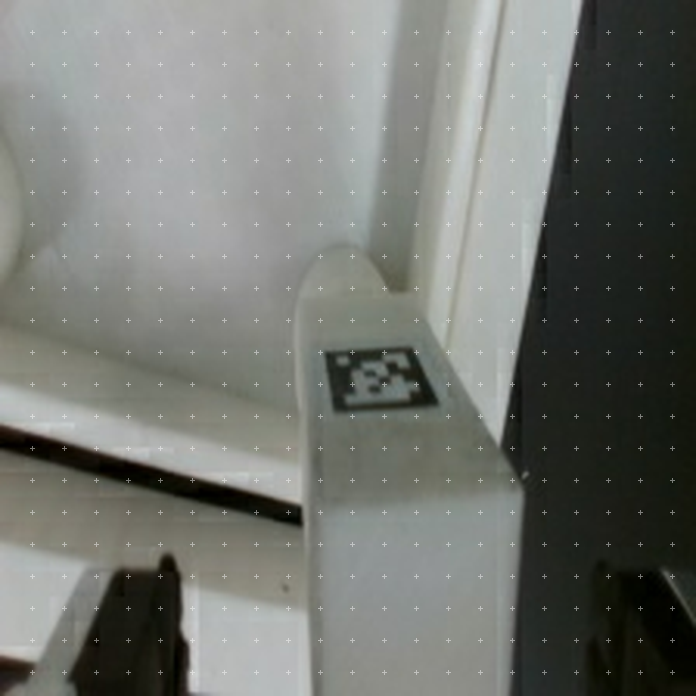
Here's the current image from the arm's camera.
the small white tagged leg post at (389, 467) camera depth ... 74 millimeters
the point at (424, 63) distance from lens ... 154 millimeters
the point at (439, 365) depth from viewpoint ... 101 millimeters
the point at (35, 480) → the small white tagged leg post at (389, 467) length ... 125 millimeters
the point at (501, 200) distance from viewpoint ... 136 millimeters
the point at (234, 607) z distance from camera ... 146 millimeters
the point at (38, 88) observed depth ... 139 millimeters
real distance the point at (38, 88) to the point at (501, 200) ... 132 millimeters
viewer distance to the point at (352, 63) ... 151 millimeters
